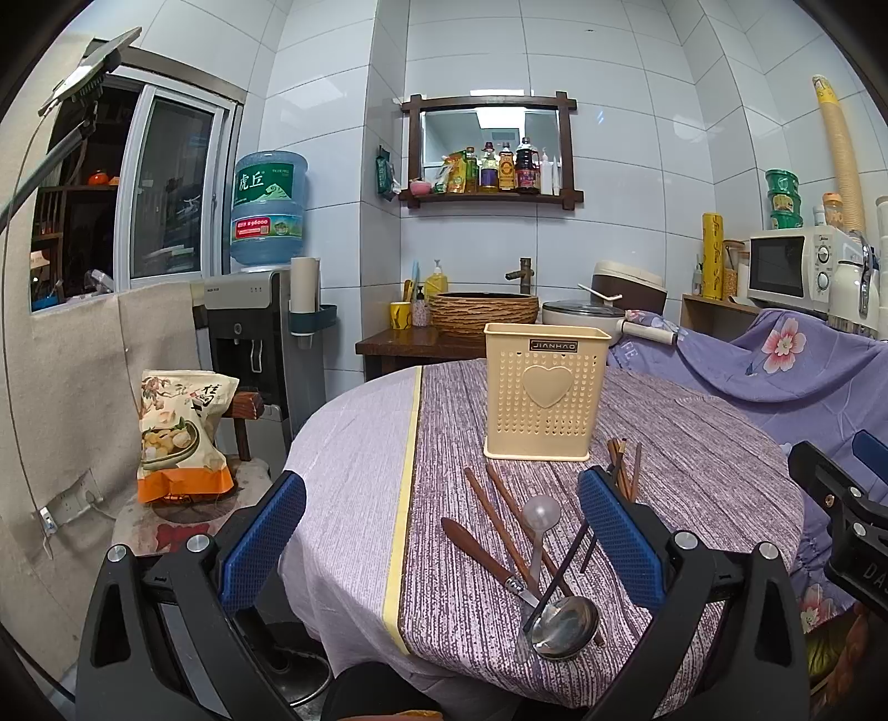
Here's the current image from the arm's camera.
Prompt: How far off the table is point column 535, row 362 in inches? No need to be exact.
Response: 5

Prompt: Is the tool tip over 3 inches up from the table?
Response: yes

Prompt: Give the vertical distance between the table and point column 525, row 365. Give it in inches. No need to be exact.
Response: 5

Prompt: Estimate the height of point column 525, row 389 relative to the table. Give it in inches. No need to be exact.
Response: 4

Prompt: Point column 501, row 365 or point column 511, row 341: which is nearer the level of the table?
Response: point column 501, row 365

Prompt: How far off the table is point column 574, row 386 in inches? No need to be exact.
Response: 4

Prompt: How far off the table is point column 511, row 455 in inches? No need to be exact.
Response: 0

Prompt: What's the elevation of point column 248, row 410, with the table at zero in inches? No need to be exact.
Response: 0

